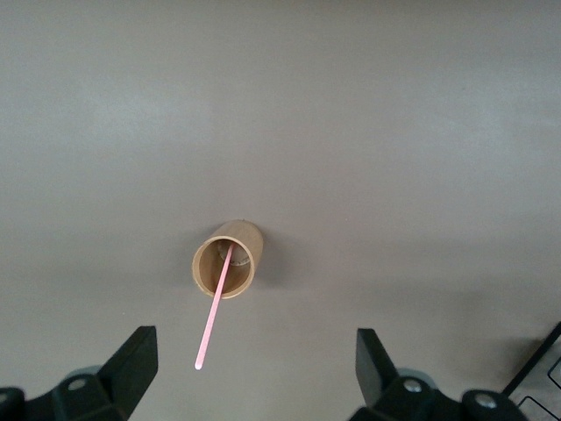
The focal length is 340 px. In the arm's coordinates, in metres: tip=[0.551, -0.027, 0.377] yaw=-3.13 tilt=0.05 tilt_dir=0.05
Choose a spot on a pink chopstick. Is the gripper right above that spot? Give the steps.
Pink chopstick: at (205, 339)
Where the gripper would land: (284, 221)
Offset right in the picture ~ -0.081 m
Offset up in the picture ~ -0.100 m
Picture right, in the arm's axes = (cos(yaw), sin(yaw)) = (cos(-3.13), sin(-3.13)) = (-1.000, -0.012)
Picture up, in the arm's axes = (-sin(yaw), cos(yaw)) = (0.012, -1.000)
Move = offset right * picture right + offset up * picture up = -0.081 * (-1.000, -0.012) + (-0.100) * (0.012, -1.000) = (0.080, 0.101) m
Target = tip + move = (0.551, -0.027) + (0.080, 0.101) = (0.631, 0.074) m
Length of the move = sqrt(0.080**2 + 0.101**2) = 0.129 m
Lined up (within 0.02 m)? 0.129 >= 0.02, so no
